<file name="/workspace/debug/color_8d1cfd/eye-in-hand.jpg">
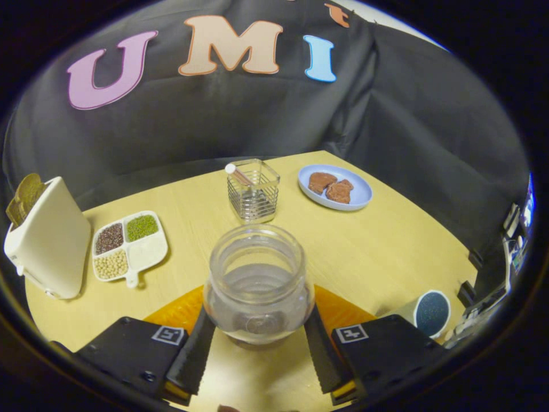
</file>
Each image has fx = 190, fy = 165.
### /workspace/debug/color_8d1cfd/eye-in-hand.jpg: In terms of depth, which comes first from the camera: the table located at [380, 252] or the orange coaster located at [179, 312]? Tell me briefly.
The orange coaster.

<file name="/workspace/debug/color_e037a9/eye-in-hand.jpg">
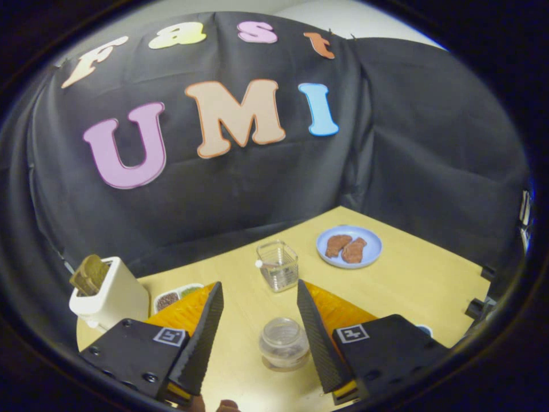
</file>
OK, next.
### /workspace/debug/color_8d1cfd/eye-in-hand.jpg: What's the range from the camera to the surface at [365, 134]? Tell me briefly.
Around 99.4 centimetres.

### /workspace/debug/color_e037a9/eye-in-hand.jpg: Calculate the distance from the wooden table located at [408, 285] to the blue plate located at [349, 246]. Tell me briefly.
About 22.9 centimetres apart.

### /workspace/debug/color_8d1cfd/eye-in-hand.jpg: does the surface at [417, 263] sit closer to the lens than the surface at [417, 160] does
Yes

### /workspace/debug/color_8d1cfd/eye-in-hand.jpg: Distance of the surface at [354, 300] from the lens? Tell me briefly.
22.7 centimetres, roughly.

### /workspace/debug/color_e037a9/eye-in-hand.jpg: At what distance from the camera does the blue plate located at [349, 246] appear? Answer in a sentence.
The depth is 51.1 centimetres.

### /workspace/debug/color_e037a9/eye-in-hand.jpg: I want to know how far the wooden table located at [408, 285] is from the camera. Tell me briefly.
34.6 centimetres from the camera.

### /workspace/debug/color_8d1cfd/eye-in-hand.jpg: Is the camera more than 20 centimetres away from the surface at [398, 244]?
Yes

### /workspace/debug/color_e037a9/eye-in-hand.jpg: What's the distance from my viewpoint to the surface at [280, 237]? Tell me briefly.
60.7 centimetres or so.

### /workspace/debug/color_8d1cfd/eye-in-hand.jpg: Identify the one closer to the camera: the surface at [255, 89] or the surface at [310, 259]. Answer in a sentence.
The closer one is the surface at [310, 259].

